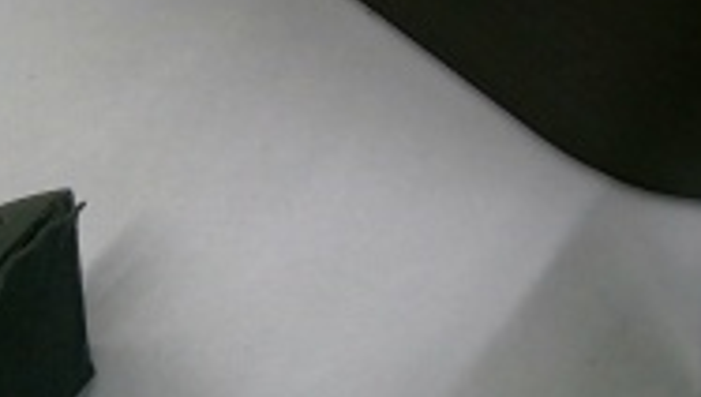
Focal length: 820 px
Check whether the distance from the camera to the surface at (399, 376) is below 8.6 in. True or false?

True.

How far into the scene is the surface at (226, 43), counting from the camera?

122 mm.

